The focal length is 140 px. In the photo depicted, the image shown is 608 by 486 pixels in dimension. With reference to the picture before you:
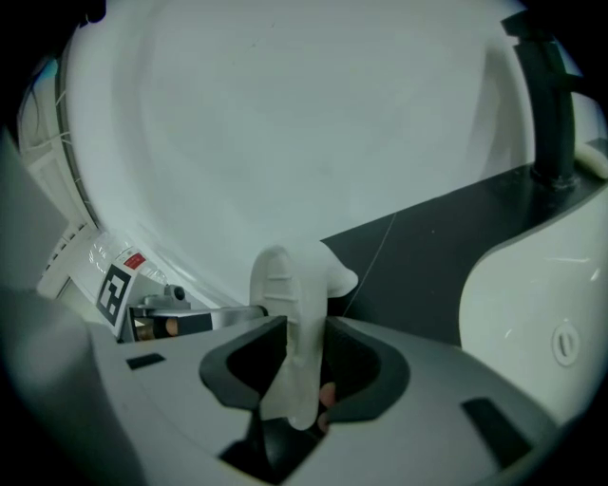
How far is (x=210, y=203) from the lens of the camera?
0.797ft

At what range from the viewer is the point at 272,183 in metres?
0.190

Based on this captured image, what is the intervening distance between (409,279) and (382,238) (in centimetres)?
6.1

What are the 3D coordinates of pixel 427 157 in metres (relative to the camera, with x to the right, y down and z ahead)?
(0.137, -0.096, 0.116)

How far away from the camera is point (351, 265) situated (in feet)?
0.510

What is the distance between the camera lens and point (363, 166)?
147 mm

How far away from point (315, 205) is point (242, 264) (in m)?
0.258

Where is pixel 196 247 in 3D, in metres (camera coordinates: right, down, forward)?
(-0.321, 0.013, 0.365)

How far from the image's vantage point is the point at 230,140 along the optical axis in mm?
157

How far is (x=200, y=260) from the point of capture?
16.25 inches

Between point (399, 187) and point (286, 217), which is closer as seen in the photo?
point (399, 187)

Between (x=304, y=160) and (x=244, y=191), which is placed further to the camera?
(x=244, y=191)

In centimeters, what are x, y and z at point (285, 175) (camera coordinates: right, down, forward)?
(-2.5, -8.9, 17.7)

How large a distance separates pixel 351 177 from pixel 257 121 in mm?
131

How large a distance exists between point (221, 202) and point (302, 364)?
266 mm

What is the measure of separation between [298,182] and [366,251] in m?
0.121

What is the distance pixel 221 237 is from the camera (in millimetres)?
303

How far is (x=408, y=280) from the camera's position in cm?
10.3

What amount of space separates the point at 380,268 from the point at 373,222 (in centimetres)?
7.6

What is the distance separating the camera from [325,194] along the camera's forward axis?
18.3 cm

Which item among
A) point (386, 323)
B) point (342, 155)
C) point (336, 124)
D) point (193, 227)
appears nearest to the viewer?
point (386, 323)

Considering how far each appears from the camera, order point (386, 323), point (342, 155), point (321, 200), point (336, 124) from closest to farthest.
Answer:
1. point (386, 323)
2. point (336, 124)
3. point (342, 155)
4. point (321, 200)

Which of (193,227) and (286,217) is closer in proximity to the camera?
(286,217)
